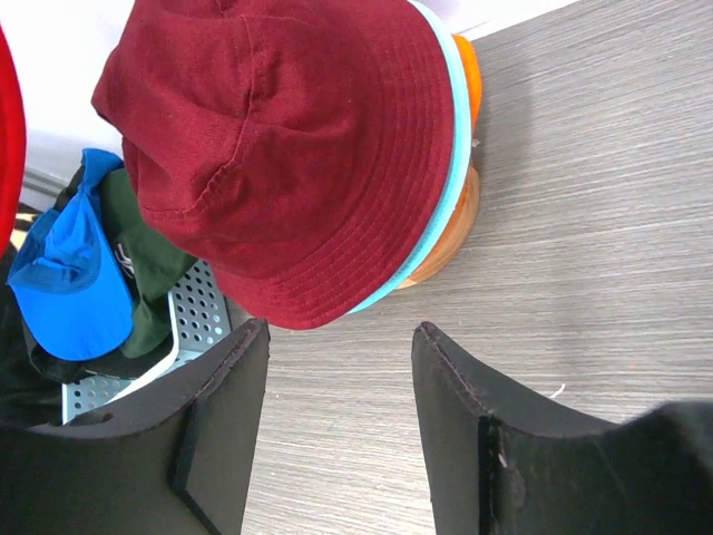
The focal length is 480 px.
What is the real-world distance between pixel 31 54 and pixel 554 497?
0.68 metres

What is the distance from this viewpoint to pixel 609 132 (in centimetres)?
34.8

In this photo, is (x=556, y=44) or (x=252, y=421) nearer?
(x=252, y=421)

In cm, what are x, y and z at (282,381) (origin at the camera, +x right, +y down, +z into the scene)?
(-7.2, 11.1, 46.6)

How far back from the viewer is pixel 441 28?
30.2cm

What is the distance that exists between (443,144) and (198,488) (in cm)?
25.8

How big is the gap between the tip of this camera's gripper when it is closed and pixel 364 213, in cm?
14.6

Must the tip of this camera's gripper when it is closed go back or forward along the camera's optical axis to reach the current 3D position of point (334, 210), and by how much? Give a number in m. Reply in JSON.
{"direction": "forward", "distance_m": 0.123}

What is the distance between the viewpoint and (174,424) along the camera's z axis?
0.234 ft

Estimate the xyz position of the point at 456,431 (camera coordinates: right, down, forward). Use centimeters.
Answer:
(1.9, 3.1, 9.1)

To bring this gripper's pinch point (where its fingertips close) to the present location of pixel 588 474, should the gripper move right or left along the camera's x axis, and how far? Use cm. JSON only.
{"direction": "right", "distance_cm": 2.9}

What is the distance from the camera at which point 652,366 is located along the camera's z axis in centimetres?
29.6

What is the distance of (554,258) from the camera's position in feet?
1.14

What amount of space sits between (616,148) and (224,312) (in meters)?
0.40

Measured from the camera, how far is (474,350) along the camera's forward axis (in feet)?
1.19

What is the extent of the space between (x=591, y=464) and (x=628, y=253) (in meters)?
0.32

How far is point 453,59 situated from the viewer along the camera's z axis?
299 mm

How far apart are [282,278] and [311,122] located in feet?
0.32

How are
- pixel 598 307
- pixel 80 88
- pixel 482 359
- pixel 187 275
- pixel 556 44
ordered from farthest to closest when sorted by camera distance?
pixel 80 88 > pixel 187 275 > pixel 556 44 > pixel 482 359 > pixel 598 307

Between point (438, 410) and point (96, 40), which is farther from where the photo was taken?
point (96, 40)

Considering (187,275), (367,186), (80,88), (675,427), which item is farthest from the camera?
(80,88)

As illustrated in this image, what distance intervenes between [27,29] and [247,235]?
44.7cm

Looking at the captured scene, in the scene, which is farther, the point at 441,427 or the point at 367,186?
the point at 367,186

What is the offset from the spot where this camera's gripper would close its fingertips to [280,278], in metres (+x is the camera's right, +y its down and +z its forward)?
(-0.041, -0.013, 0.146)

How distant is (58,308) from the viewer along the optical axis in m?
0.52

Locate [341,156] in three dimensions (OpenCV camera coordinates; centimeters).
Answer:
(-0.8, -5.8, 25.5)

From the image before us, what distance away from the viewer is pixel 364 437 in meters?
0.40
